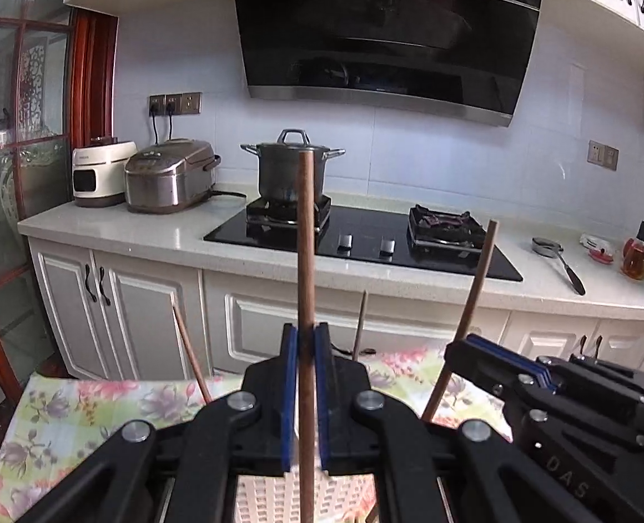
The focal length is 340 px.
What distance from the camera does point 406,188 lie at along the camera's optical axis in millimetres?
1216

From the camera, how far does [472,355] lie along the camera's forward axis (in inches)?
5.95

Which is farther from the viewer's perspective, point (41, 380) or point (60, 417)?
point (41, 380)

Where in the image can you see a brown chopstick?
[306, 230]

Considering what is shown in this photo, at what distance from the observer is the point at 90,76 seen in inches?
44.32

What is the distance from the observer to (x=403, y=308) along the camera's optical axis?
2.458 feet

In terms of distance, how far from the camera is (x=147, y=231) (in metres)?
0.852

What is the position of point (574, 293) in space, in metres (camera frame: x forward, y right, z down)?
(0.685, 0.633, 0.086)

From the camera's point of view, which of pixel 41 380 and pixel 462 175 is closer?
pixel 41 380

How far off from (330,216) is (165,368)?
716mm

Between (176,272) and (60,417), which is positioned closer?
(60,417)

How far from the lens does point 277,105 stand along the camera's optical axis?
1.165m

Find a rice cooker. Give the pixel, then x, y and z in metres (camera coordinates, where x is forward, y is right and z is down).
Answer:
[169,177], at (0.954, -0.465, -0.256)

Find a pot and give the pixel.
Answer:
(291, 169)

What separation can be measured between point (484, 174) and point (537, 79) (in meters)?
0.451

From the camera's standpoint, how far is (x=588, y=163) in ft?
3.417

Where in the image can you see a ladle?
(561, 260)

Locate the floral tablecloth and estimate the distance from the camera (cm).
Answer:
[47, 418], 34.9 cm

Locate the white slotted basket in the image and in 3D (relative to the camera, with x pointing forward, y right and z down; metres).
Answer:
[272, 502], at (0.256, -0.043, 0.222)

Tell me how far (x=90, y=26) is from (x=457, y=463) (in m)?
1.800

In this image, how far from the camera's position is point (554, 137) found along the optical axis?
103.8 centimetres

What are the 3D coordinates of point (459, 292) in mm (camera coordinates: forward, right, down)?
(687, 294, 68)

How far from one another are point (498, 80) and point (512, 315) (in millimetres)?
715
